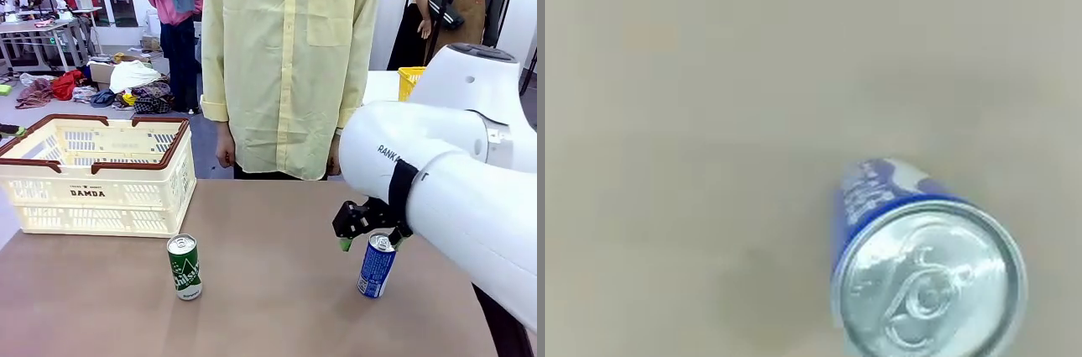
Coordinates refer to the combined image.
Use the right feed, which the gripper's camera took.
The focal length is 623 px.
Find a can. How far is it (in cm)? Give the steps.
Pixel: (925, 285)
Opposite edges: (834, 265), (1025, 286)
Span in the image = sqrt((1025 - 834)**2 + (286 - 265)**2) = 192 px
True span ~ 5.3 cm
Depth = focal length * true span / span in the image = 623 * 5.3 / 192 = 17.2 cm
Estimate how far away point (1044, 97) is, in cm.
27.8
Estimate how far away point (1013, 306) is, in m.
0.164
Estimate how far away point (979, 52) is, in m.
0.276
